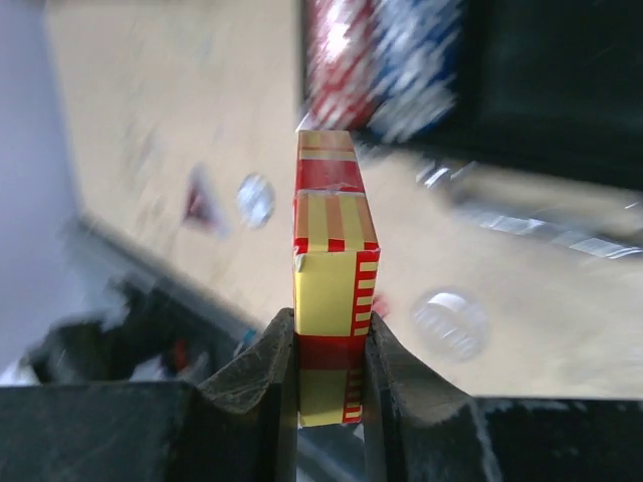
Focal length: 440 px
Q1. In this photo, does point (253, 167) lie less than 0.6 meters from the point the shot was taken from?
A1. Yes.

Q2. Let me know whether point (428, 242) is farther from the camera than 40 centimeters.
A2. No.

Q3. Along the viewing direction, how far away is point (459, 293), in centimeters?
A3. Point (459, 293) sits about 27.2 centimeters away.

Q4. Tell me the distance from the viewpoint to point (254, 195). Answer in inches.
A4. 14.7 inches or so.

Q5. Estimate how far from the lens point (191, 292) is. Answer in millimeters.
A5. Roughly 500 millimeters.

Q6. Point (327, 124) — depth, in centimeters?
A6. Estimated at 24.4 centimeters.

